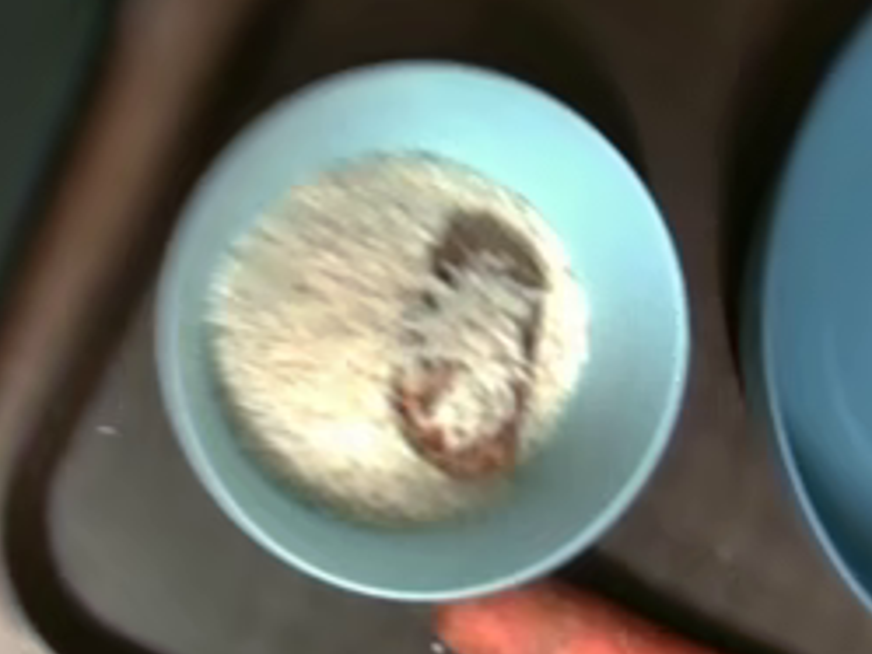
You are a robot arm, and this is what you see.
(1) Image-space vertical direction needed to move the carrot onto the light-blue bowl at pixel (443,110): up or down?
Solution: up
(2) Is the light-blue bowl at pixel (443,110) thinner than 7 inches across?
Solution: yes
